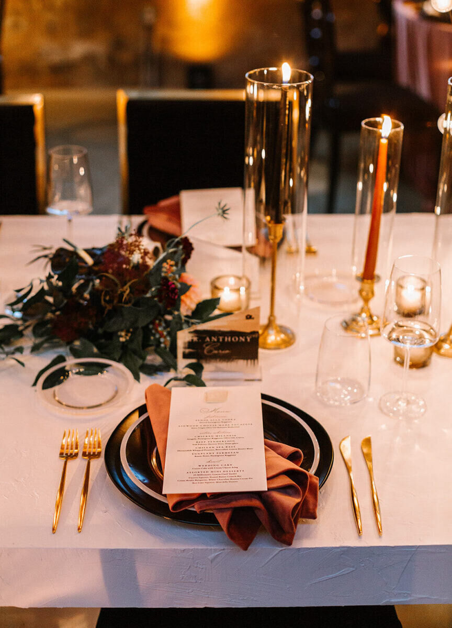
Prompt: The orange taper candle located at (x=377, y=202) nearer to the lens than the folded cloth napkin located at (x=247, y=505)? True or false?
Response: false

Prompt: The glass cylinder candle holder located at (x=277, y=179) nearer to the lens than the spot at pixel (x=351, y=275)? True or false?
Response: true

Prompt: The spot at pixel (x=110, y=350) nearer to the lens than the spot at pixel (x=342, y=498)? True or false?
Response: false

Prompt: Checking: how far is the wine glass located at (x=411, y=322) from my camera right now?
Response: about 1.46 m

